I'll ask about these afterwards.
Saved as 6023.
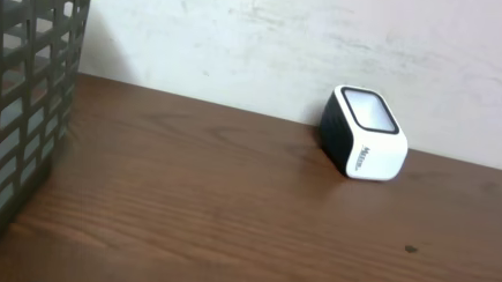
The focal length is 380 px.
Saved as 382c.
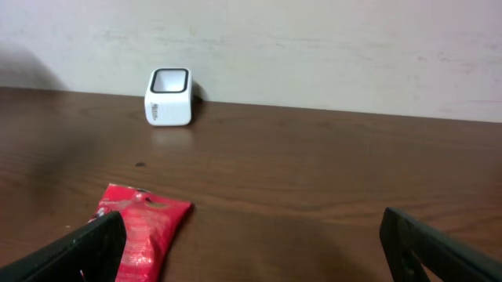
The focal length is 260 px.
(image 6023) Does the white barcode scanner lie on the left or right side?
right
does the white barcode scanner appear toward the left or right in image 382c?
left
